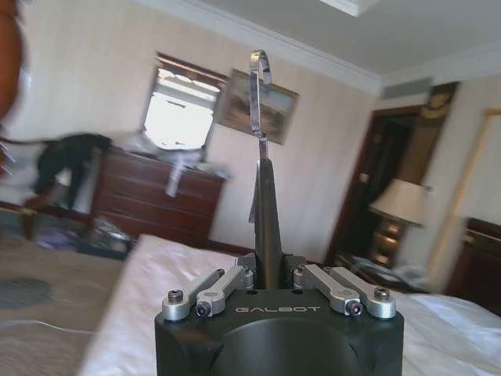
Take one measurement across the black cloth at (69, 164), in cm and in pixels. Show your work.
True size ≈ 37.5 cm
Edge pixels: (44, 148), (85, 174)
Size in pixels = √((85 − 44)² + (174 − 148)²) = 49 px
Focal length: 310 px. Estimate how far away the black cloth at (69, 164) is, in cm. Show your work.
Depth = focal length × true size / size in pixels = 310 × 37.5 / 49 = 237.2 cm
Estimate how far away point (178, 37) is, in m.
3.200
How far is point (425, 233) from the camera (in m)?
2.563
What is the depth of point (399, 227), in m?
2.609
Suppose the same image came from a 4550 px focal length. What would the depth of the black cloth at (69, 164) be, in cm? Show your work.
Depth = focal length × true size / size in pixels = 4550 × 37.5 / 49 = 3482.1 cm
